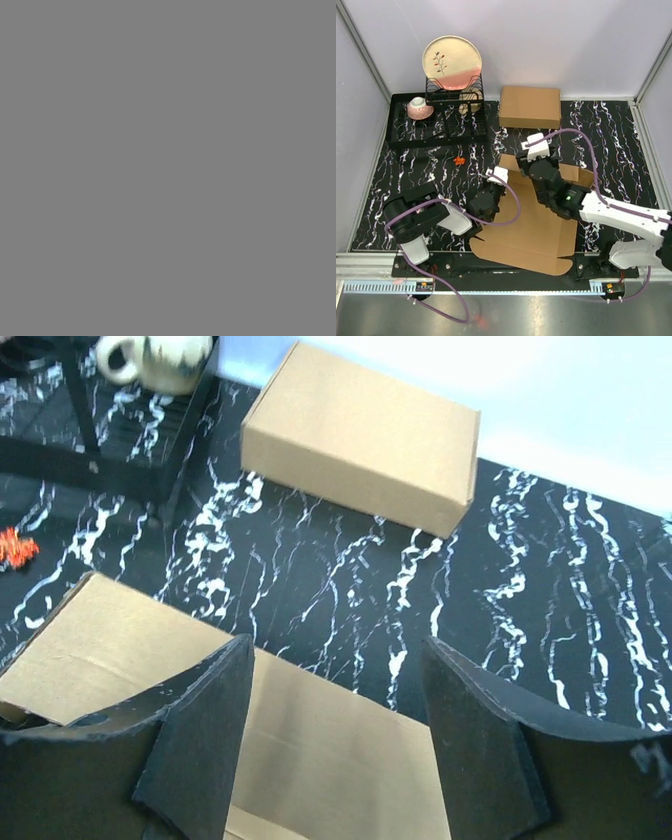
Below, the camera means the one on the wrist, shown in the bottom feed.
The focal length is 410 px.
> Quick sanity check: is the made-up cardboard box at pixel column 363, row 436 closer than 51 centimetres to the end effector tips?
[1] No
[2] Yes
2
